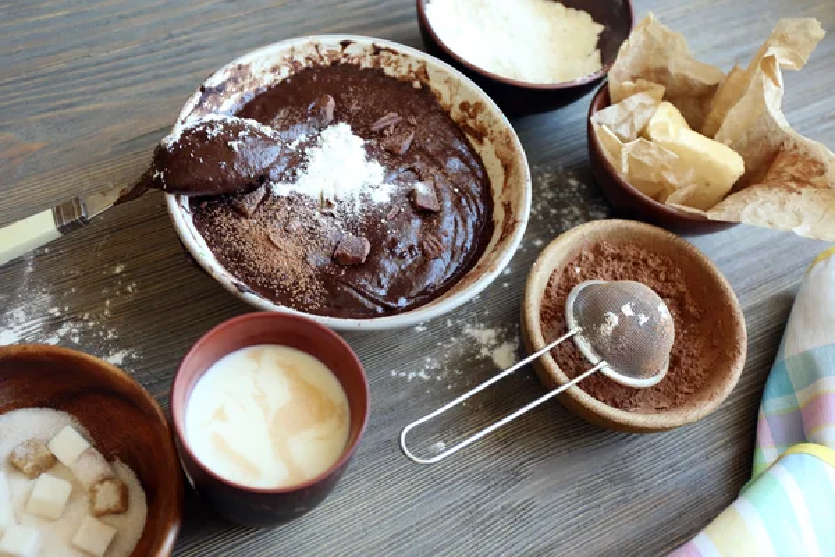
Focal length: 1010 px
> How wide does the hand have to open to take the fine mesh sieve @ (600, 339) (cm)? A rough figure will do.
6 cm
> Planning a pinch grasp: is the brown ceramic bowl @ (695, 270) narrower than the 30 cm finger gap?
yep
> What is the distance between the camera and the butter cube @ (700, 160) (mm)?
588 mm
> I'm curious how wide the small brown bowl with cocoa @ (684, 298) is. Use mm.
129 mm
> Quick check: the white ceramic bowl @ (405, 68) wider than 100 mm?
yep
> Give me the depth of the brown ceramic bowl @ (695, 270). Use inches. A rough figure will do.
23 in
